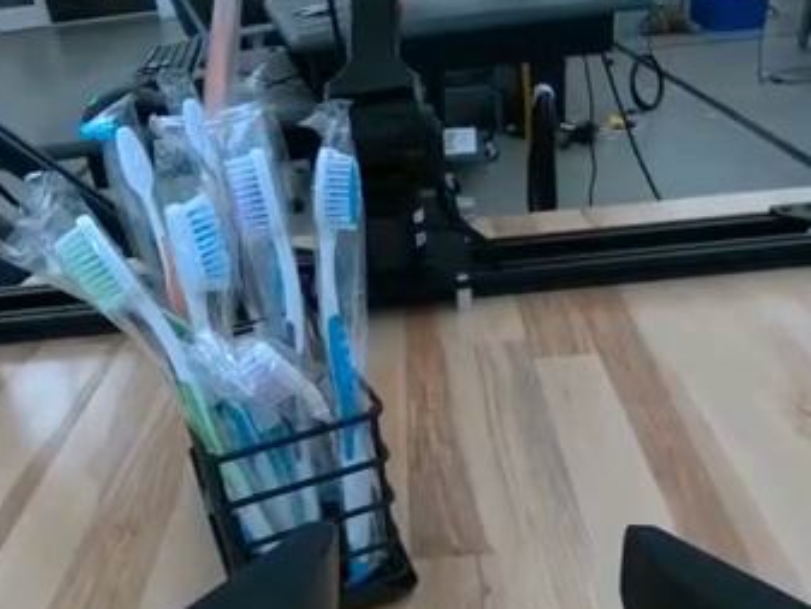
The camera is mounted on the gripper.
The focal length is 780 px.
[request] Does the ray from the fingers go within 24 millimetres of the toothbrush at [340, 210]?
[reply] no
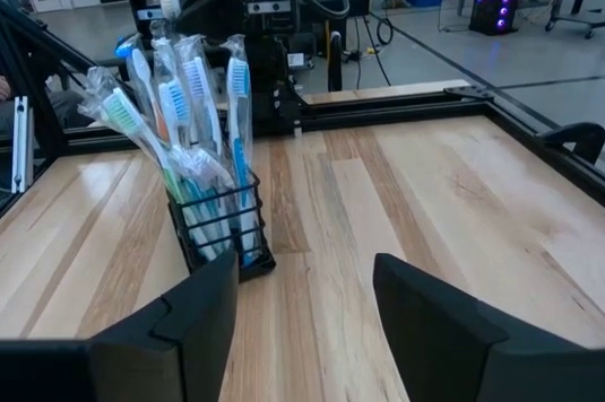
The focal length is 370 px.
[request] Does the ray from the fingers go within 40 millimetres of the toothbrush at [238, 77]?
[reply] no
